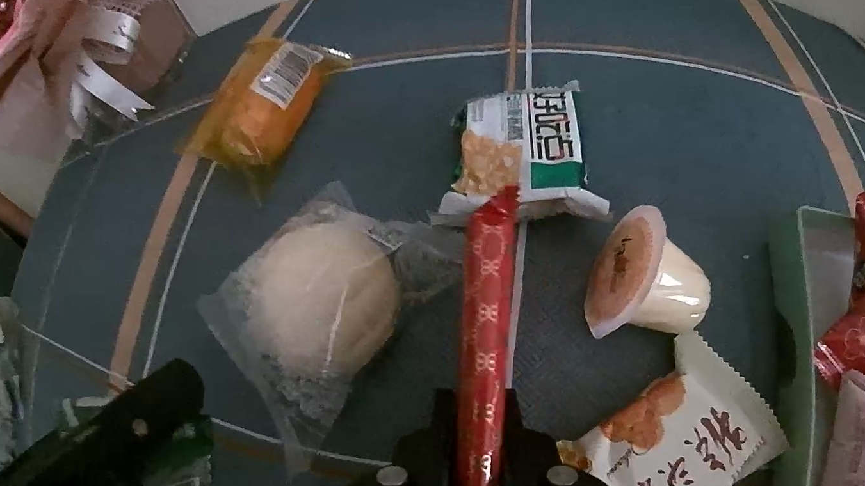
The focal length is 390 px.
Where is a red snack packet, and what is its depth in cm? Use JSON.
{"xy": [490, 225], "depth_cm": 9.1}
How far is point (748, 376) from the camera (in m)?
0.128
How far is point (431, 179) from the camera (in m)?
0.177
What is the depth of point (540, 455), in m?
0.087
